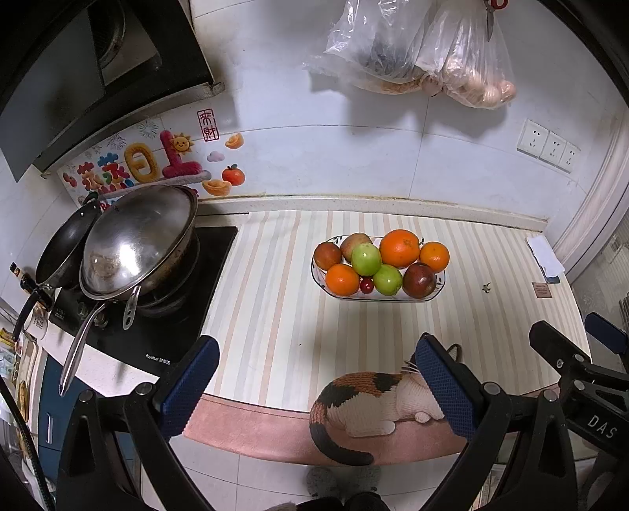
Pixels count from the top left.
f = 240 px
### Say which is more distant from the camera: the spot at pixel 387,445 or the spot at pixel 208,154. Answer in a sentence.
Looking at the spot at pixel 387,445 and the spot at pixel 208,154, the one further back is the spot at pixel 208,154.

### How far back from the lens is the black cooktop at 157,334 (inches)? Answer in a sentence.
Looking through the camera, the black cooktop at 157,334 is about 16.6 in away.

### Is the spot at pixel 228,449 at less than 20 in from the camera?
Yes.

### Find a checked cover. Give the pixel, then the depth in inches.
This photo doesn't show any checked cover.

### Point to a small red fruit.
367,285

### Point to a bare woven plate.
I can't spot any bare woven plate.

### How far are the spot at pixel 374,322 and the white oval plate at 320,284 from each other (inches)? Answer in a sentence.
The straight-line distance between the spot at pixel 374,322 and the white oval plate at 320,284 is 4.9 in.

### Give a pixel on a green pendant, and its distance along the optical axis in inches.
I don't see the green pendant anywhere in the frame.

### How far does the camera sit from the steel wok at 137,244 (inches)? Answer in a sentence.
Measured from the camera, the steel wok at 137,244 is 13.8 in away.

